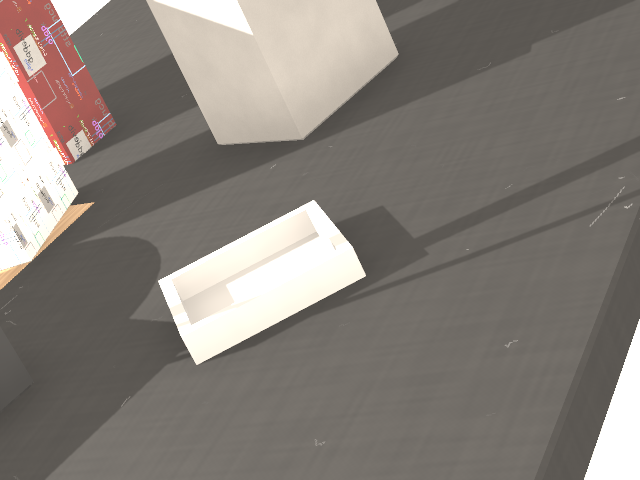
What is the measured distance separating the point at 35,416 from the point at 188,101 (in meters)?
0.414

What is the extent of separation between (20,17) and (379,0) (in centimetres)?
27.6

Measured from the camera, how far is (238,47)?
0.899m

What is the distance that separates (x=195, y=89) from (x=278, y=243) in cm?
21.4

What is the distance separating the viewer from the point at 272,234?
771 mm

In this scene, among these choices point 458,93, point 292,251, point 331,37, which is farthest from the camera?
point 331,37

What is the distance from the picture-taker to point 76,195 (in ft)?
3.301

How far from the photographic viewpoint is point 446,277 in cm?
67.6

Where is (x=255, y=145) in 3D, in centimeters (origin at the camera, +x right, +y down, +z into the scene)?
(-4.3, -6.3, 94.5)

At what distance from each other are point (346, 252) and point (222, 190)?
21.0 centimetres

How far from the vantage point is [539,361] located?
581mm

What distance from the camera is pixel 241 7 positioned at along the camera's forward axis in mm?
876

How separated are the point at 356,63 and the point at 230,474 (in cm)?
41.1

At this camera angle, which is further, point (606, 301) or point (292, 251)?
point (292, 251)

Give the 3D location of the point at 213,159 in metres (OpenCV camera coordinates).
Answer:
(-0.071, -0.054, 0.955)

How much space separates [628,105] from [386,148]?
0.504 ft

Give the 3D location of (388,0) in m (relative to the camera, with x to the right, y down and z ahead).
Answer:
(0.053, -0.185, 1.103)

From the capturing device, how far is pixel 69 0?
4.528m

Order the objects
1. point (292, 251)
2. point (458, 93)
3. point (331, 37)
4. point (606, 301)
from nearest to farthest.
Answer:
point (606, 301) → point (292, 251) → point (458, 93) → point (331, 37)

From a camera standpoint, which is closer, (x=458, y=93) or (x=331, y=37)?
(x=458, y=93)

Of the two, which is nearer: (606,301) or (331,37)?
(606,301)

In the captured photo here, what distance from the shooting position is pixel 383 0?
3.638ft

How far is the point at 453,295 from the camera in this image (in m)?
0.658
